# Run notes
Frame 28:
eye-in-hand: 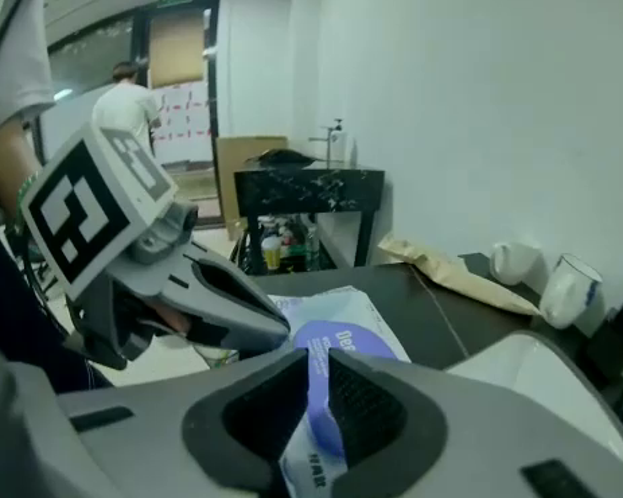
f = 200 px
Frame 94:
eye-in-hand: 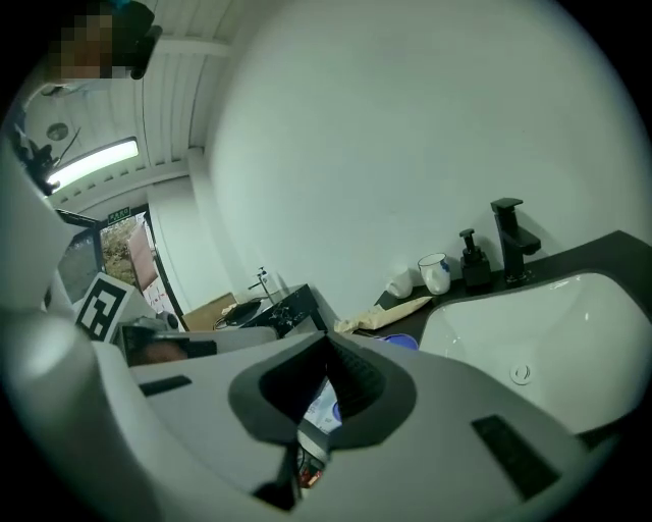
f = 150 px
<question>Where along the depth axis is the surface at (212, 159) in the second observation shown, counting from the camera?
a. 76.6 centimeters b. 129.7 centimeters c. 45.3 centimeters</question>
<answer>b</answer>
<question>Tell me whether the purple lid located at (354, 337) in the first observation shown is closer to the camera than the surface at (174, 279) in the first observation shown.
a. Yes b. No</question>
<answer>b</answer>
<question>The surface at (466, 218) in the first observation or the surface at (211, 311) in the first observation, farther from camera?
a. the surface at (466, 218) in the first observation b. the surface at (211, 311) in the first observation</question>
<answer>a</answer>
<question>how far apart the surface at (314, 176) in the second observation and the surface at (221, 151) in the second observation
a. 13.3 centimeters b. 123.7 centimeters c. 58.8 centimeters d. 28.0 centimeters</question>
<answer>b</answer>
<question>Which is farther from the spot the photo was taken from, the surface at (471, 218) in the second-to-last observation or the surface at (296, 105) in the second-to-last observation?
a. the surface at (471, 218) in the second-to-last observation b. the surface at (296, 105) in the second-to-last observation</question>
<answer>b</answer>
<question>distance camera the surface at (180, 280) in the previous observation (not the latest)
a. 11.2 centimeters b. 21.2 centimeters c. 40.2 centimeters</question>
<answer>a</answer>
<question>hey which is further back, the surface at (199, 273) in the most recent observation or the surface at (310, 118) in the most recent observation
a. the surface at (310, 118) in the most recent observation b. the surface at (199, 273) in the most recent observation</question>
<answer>b</answer>
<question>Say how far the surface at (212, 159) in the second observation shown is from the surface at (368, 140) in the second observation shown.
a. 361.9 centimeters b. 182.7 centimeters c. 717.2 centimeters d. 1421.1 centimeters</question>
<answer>b</answer>
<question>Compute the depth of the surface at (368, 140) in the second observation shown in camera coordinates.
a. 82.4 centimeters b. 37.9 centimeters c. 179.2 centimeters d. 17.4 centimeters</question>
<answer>b</answer>
